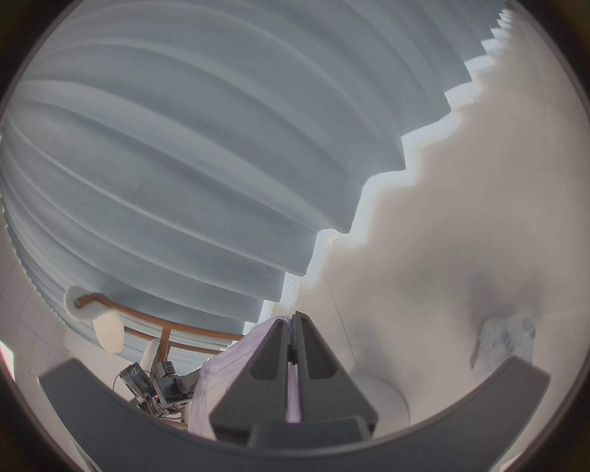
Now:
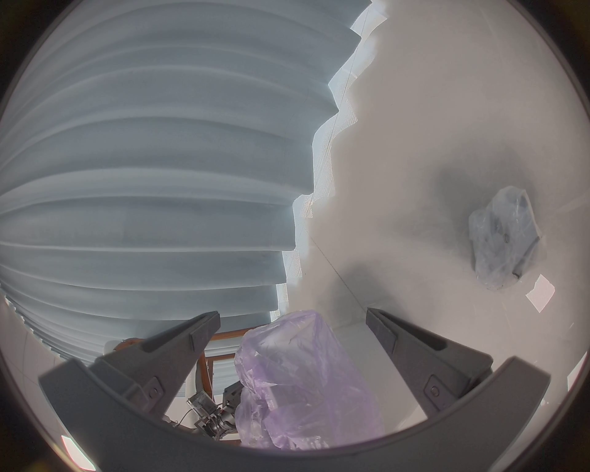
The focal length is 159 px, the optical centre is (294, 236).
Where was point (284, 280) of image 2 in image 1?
[276, 299]
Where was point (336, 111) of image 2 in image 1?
[403, 167]
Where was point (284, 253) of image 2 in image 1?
[288, 274]
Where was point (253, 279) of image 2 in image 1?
[248, 288]
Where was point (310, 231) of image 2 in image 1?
[324, 265]
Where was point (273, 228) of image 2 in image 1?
[291, 249]
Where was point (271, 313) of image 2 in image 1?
[246, 324]
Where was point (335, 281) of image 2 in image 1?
[335, 325]
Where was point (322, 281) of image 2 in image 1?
[320, 318]
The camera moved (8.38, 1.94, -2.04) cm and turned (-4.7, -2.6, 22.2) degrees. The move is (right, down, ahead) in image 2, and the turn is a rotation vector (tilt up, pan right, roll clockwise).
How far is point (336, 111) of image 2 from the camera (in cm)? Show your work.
Match in image 1: (403, 167)
Lens distortion: too large to triangulate
Depth ≈ 33.6 cm
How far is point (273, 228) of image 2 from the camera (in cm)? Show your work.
Match in image 1: (291, 249)
Lens distortion: small
Without the rotation = (291, 249) rotated by (4.7, 2.6, -22.2) degrees = (301, 235)
Parallax in x = 301 − 273 = 28 px
Pixels from centre = 301 − 294 = 7 px
Depth = (focal length × move right − pixels from centre × move ahead) / parallax = (159 × 8.38 − 7 × (-2.04)) / 28 = (1332.42 − (-14.28)) / 28 = 1346.7 / 28 = 48.1 cm
